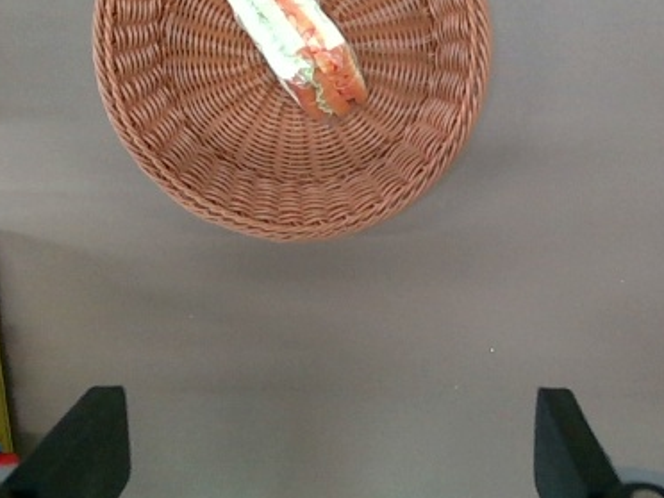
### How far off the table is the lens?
22.6 inches

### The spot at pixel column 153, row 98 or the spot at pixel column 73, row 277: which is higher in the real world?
The spot at pixel column 153, row 98

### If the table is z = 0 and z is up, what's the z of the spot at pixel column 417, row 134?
1.0 inches

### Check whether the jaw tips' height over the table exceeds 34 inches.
No

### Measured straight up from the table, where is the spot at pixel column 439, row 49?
0.7 inches

